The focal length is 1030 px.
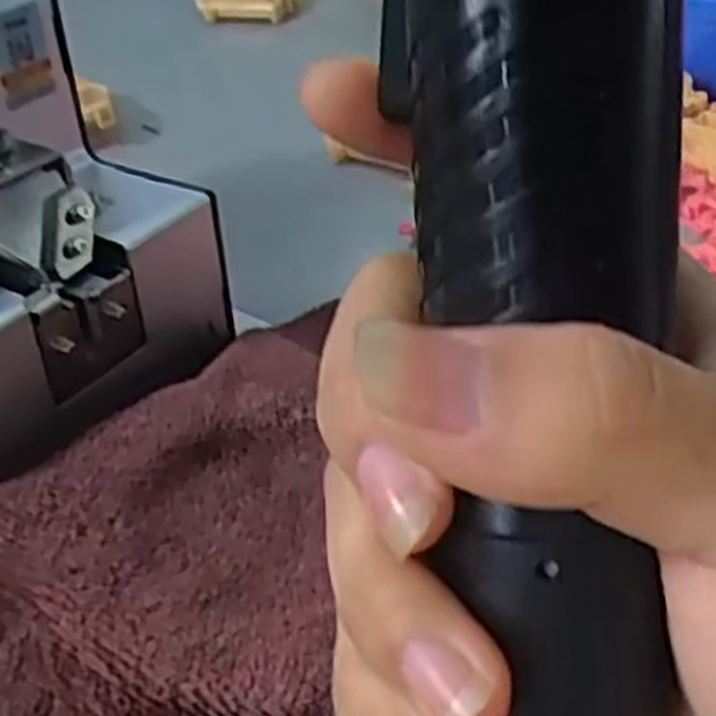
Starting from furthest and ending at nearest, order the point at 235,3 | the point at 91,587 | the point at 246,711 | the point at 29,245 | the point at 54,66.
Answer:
the point at 235,3, the point at 54,66, the point at 29,245, the point at 91,587, the point at 246,711

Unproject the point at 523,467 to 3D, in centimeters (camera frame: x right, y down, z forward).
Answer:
(1.8, 1.2, 11.2)

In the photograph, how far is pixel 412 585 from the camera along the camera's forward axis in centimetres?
12.8

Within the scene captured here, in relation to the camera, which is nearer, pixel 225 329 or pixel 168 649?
pixel 168 649

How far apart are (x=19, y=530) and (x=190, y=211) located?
11.9 centimetres

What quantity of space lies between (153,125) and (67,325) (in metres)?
0.329

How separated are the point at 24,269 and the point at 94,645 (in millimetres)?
115

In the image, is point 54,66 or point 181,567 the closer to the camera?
point 181,567

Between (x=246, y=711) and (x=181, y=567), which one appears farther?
(x=181, y=567)

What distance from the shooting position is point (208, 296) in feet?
1.144

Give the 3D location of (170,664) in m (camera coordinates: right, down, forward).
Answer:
(-0.039, 0.063, 0.218)

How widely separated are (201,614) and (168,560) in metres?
0.023

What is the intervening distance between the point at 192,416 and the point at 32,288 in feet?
0.195

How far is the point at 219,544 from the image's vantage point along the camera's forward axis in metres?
0.258

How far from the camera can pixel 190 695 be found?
21.3 centimetres

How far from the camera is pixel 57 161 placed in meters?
0.305

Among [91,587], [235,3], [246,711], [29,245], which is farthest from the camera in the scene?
[235,3]

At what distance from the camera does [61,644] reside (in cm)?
22.7

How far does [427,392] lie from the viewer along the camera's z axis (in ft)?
0.369

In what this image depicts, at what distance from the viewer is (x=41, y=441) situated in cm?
29.9

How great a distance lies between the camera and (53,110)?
33.8cm

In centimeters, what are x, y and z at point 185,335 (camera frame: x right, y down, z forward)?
(-5.8, -0.8, 35.2)
